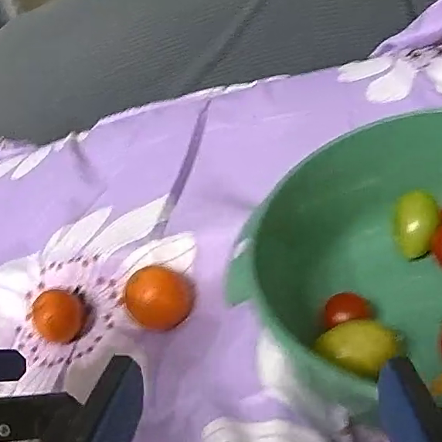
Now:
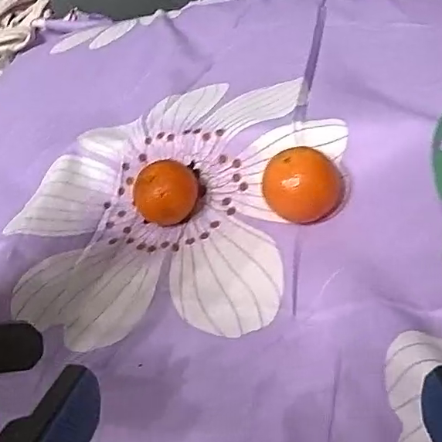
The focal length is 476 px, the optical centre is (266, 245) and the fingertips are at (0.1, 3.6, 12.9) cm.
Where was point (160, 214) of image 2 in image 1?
[53, 335]
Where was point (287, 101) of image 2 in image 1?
[150, 221]
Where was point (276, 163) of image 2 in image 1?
[132, 282]
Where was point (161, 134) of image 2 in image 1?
[52, 265]
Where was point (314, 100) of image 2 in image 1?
[177, 213]
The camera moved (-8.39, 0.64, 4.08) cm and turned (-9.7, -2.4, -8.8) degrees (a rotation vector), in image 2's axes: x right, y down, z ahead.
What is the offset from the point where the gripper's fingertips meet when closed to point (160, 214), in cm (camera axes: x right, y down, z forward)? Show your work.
Same point in image 1: (53, 335)
Lens distortion: too large to triangulate
Estimated depth ~ 29.9 cm
Right of the camera ~ -6.8 cm
Down from the camera ~ -2.0 cm
From the fingertips = (right, down, depth) - fingertips = (-6.8, -2.0, 29.9) - (0.1, 3.6, 12.9) = (-6.9, -5.6, 17.0) cm
If I closed now, would that point be between the fingertips? no
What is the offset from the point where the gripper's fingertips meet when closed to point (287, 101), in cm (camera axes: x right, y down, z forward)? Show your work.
Same point in image 1: (150, 221)
Lens distortion: small
Without the rotation = (150, 221) rotated by (9.7, 2.4, 8.8) degrees = (179, 123)
Disparity in x = 179 - 287 = -108 px
Pixels from centre = 179 - 266 = -87 px
Depth = (focal length * move right - pixels from centre * move ahead) / disparity = (476 * (-8.39) - (-87) * 4.08) / (-108) = (-3993.64 - (-354.96)) / (-108) = -3638.68 / (-108) = 33.7 cm
Right of the camera ~ 1.5 cm
Down from the camera ~ -10.5 cm
From the fingertips = (right, down, depth) - fingertips = (1.5, -10.5, 33.7) - (0.1, 3.6, 12.9) = (1.4, -14.1, 20.8) cm
If I closed now, would that point be between the fingertips? no
